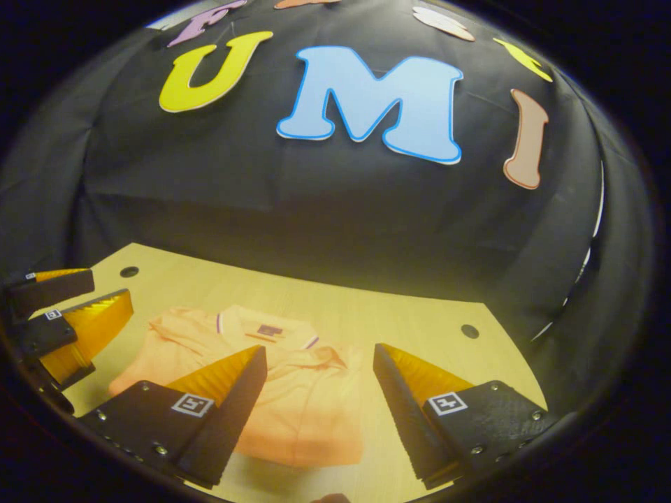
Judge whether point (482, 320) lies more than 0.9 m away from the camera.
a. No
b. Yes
a. No
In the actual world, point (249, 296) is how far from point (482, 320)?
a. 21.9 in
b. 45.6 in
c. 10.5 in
a. 21.9 in
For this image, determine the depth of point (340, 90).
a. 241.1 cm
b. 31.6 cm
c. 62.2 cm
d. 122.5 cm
b. 31.6 cm
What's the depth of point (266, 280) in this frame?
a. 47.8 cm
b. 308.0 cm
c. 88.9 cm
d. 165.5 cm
a. 47.8 cm
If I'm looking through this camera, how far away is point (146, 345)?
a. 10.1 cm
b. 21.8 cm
b. 21.8 cm
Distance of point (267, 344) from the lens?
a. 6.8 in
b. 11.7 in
b. 11.7 in
